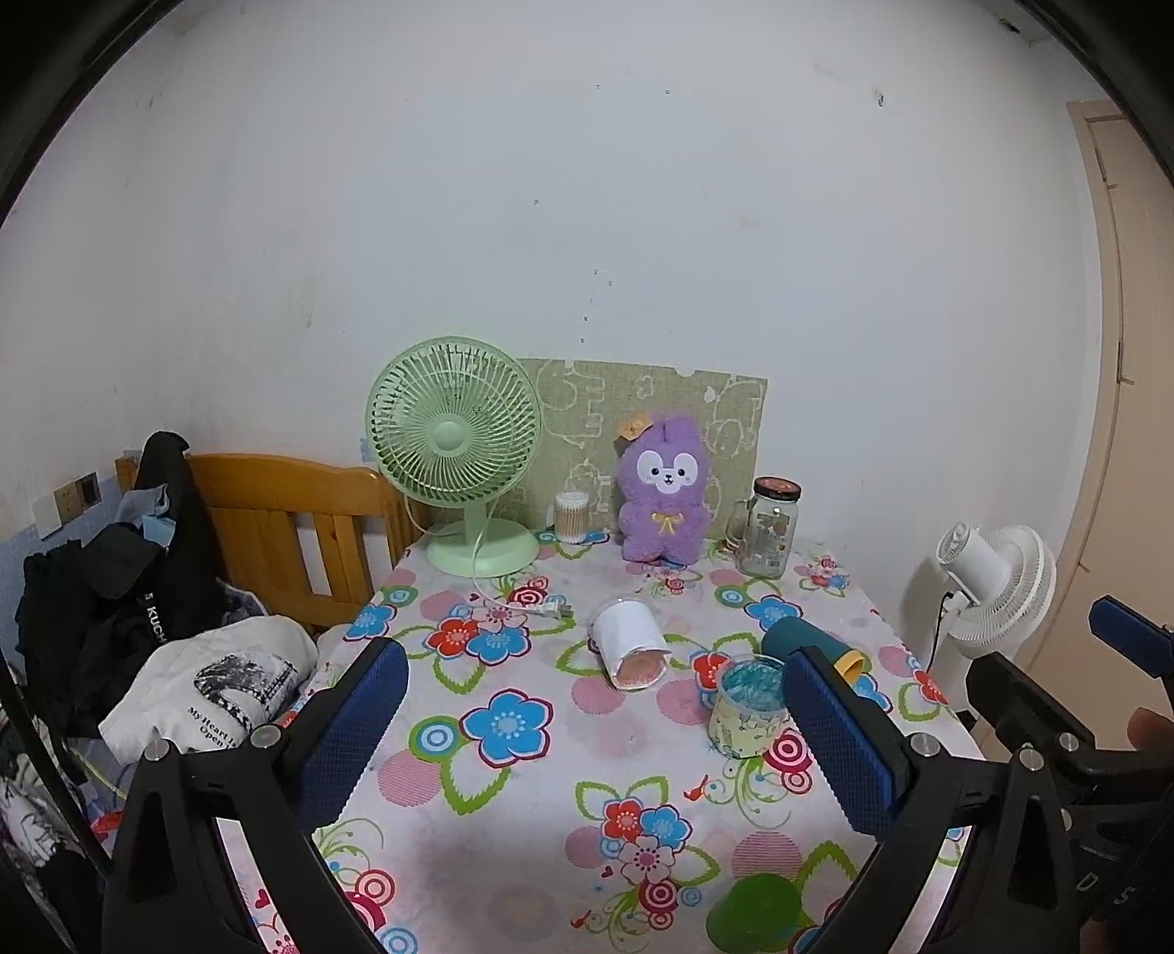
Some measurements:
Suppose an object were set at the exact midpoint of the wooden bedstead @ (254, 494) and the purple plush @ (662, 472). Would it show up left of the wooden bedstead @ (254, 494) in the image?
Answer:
No
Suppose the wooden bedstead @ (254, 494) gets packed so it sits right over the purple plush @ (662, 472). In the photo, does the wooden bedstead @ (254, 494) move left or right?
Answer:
Right
